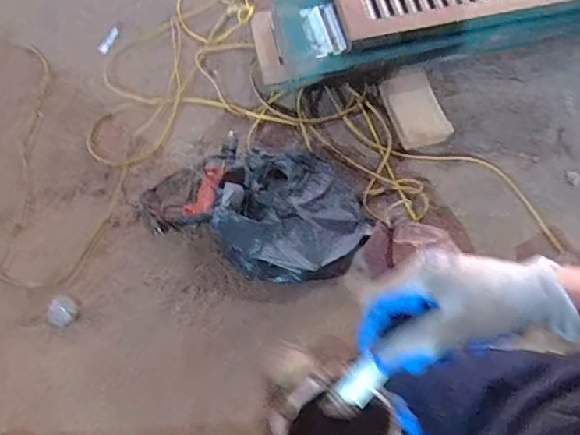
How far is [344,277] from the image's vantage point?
4.577ft

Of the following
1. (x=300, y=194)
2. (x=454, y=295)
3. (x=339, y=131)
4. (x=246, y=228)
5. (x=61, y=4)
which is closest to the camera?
(x=454, y=295)

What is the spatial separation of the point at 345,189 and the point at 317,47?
42.7 centimetres

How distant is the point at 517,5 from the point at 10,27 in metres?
1.567

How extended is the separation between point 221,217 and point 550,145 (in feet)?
3.525

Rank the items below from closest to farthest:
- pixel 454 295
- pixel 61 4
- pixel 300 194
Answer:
pixel 454 295
pixel 300 194
pixel 61 4

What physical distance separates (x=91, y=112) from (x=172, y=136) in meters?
0.267

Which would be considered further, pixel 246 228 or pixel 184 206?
pixel 184 206

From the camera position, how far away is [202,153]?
153.4 cm

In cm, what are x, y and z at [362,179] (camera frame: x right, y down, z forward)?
(21.2, -11.1, 151.1)

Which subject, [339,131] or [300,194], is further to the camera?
[339,131]

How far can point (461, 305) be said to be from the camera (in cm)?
33.5

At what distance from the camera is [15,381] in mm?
1283

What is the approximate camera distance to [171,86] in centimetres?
160.7

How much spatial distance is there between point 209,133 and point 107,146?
1.001 feet

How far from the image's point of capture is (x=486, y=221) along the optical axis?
4.850ft

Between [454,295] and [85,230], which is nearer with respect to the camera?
[454,295]

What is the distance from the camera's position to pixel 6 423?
1.236 metres

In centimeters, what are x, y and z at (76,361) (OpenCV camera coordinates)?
(-54.3, 36.6, 130.6)

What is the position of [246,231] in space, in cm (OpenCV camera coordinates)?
(-10.7, 3.4, 126.9)

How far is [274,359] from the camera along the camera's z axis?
1229mm

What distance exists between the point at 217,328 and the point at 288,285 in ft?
0.729

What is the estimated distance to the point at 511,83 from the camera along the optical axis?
5.455ft
